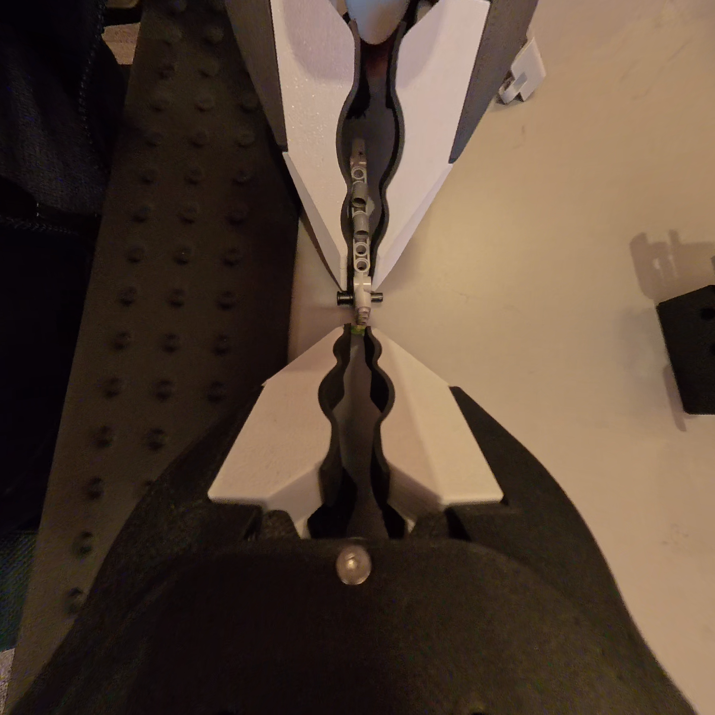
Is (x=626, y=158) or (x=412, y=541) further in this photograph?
(x=626, y=158)

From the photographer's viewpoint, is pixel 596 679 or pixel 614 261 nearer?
pixel 596 679

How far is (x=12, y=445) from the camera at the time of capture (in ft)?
0.468

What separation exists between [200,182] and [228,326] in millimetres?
78

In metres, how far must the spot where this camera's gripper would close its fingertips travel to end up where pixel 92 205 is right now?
0.157

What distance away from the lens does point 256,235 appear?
0.148 meters

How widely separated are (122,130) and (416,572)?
9.09 inches

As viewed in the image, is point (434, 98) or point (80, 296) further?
point (80, 296)

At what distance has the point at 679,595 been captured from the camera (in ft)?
0.435

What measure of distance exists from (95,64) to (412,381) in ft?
0.736

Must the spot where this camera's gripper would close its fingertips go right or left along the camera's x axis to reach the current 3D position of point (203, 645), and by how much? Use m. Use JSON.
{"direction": "left", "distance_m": 0.022}

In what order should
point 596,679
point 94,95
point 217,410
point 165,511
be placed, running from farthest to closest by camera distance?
point 94,95 > point 217,410 > point 165,511 > point 596,679

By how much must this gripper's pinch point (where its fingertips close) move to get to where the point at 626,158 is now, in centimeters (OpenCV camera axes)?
(15.2, -9.8, 1.8)

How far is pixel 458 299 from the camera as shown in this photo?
0.160m

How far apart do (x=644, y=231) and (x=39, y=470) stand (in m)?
0.355

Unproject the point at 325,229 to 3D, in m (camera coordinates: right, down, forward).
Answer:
(-0.014, -0.055, 0.129)

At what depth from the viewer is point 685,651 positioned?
0.129 m

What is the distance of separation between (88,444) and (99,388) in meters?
0.024

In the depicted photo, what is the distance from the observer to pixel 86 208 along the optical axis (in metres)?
0.158

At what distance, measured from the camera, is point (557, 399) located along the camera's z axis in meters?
0.149

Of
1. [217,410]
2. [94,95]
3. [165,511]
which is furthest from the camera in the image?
[94,95]

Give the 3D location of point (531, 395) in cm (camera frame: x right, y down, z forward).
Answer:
(8.7, 1.9, 15.0)

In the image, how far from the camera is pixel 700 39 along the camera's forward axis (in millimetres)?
182

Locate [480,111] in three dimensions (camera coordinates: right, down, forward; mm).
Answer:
(42, -85, 103)

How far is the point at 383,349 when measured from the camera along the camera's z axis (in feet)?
0.371

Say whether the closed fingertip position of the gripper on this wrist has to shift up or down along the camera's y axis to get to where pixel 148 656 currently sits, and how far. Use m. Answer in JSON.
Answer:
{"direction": "down", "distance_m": 0.055}
